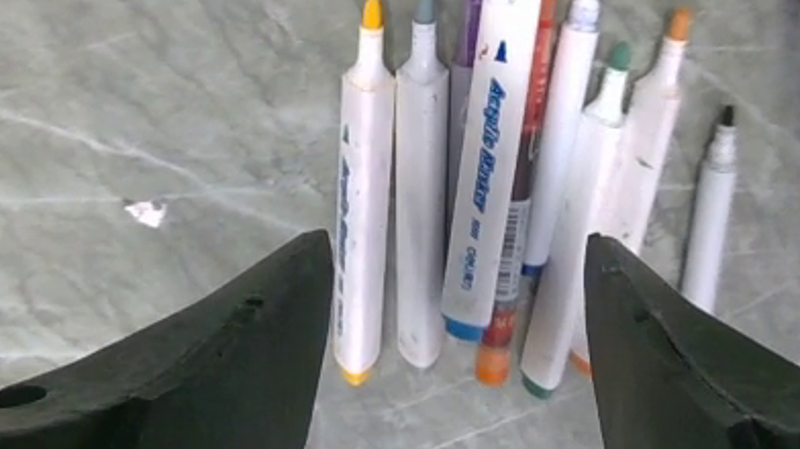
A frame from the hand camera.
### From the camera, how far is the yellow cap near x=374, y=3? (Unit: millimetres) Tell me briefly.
179 millimetres or so.

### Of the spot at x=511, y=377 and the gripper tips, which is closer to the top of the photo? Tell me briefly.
The gripper tips are closer to the top edge than the spot at x=511, y=377.

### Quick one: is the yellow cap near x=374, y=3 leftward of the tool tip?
yes

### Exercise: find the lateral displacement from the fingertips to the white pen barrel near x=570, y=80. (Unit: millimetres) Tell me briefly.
Best guess: 26 millimetres to the right.

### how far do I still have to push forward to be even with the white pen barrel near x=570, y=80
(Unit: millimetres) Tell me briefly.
Something like 55 millimetres.

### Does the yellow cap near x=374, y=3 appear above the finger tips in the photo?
Yes.

